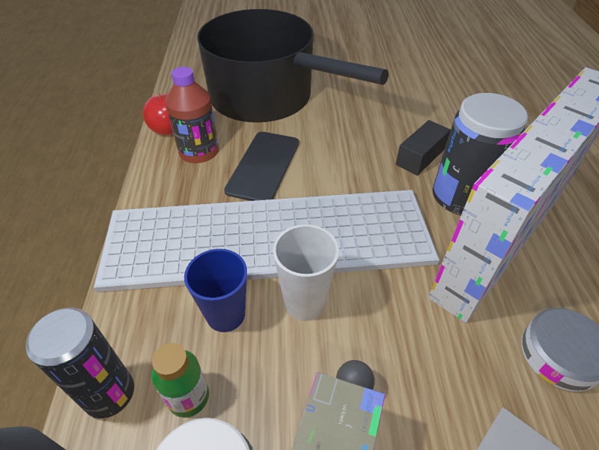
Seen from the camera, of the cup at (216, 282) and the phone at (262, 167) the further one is the phone.
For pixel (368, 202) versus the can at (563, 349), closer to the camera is the can at (563, 349).
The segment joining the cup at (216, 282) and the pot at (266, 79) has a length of 0.370 m.
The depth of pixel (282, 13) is 0.822 m.
